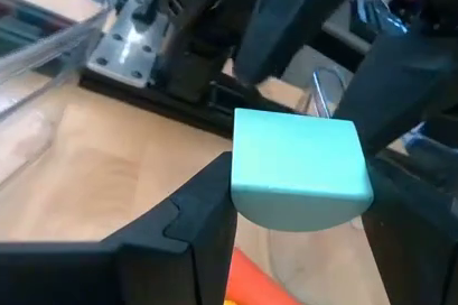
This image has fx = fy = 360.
With the gripper opened to 9 centimetres, will the light-blue half-round block located at [301, 191] fit between the fingers? Reply YES or NO.
YES.

